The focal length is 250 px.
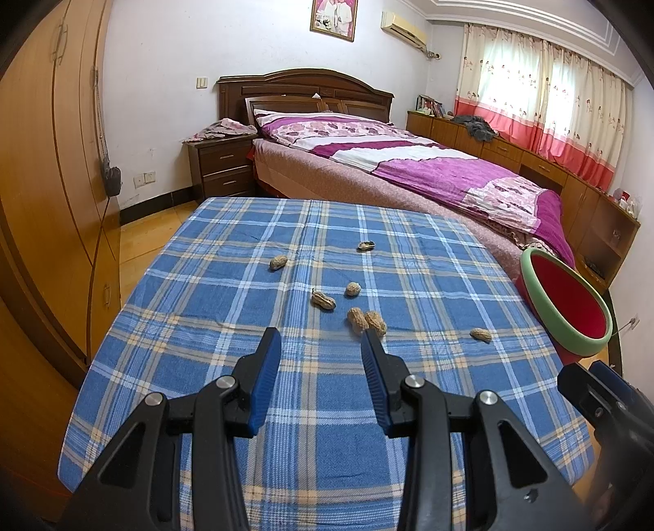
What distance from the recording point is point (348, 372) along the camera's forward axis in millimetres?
210

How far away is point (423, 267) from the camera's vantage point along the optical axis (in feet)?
1.14

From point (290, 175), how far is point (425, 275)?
121.6 centimetres

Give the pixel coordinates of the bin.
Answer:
(556, 323)

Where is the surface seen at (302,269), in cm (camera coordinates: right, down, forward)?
(-2.8, -0.1, 31.8)

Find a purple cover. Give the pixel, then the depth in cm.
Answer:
[409,163], 103.0 cm

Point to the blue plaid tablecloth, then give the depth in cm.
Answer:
[204, 327], 23.2 cm

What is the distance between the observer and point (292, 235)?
0.38 metres

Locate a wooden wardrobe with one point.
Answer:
(49, 204)

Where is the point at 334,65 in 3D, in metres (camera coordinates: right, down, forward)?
(0.099, -2.029, 1.876)

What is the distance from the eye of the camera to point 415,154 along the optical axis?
4.628ft

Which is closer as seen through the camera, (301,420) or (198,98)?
(301,420)

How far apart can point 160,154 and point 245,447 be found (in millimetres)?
1973

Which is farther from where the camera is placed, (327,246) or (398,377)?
(327,246)

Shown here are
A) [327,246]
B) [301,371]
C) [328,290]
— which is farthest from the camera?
[327,246]

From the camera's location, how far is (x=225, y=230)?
1.250 ft

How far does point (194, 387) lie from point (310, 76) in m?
2.45

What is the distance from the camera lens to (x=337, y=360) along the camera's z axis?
0.22m

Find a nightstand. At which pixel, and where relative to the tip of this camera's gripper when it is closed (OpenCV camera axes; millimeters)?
[223,168], offset (-687, -728, 1382)

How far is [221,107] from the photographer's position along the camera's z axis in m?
1.51

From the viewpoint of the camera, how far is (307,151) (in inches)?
52.11

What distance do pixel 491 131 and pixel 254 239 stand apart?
335.7 cm
